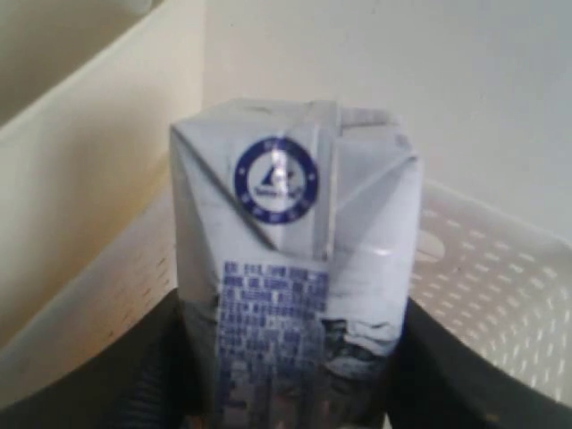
How much distance lies between pixel (381,313) and the milk carton at (296,268), point to point, in millimetres? Answer in JSON.

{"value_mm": 18}

Calculate the distance from pixel (544,340) to pixel (25,61). [millimetres] Answer in JSON.

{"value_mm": 292}

Give me the direct distance from pixel (529,393) to pixel (154,225). [millimetres] Answer in JSON.

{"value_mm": 117}

